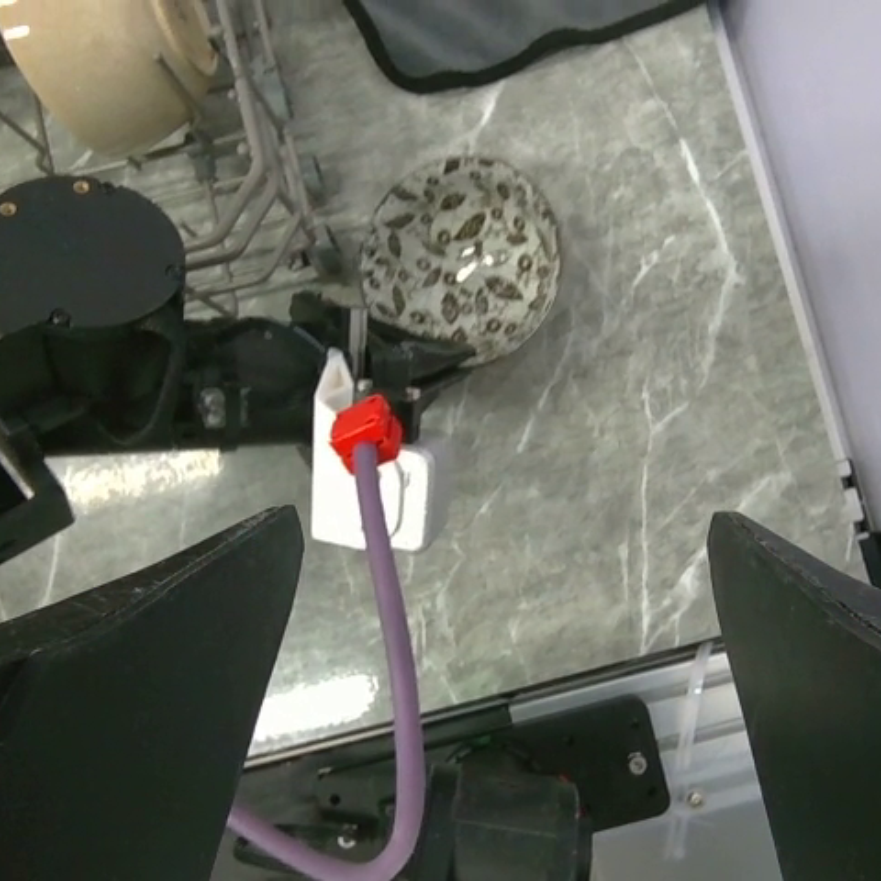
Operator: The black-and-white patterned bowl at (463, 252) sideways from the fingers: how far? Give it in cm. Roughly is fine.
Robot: Roughly 3 cm to the left for the black-and-white patterned bowl at (463, 252).
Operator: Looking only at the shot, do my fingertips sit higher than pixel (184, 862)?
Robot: Yes.
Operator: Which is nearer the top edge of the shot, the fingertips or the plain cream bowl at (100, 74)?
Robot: The plain cream bowl at (100, 74) is nearer the top of the shot than the fingertips.
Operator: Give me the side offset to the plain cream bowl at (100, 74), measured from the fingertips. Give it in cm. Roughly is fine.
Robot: 20 cm to the left, approximately.
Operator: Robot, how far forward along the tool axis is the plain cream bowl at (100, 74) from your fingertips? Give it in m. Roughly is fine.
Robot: That'd be 0.26 m.
